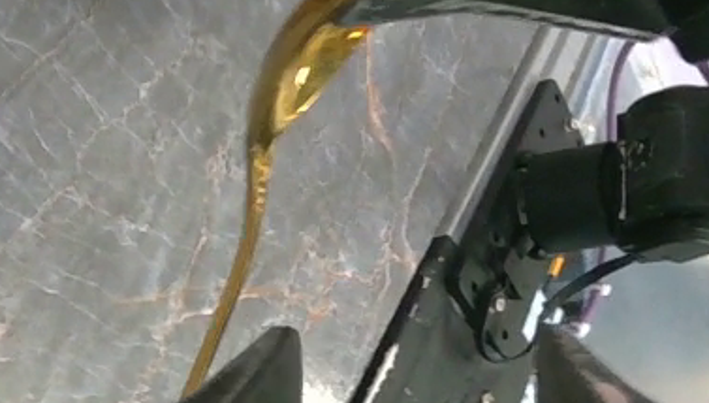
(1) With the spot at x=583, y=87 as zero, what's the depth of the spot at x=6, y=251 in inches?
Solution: Around -14 in
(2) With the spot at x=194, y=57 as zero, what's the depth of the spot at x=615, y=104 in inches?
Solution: Around 12 in
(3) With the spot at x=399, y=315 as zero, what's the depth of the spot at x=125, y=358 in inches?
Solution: Around -5 in
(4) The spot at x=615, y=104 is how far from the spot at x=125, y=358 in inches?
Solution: Around 19 in
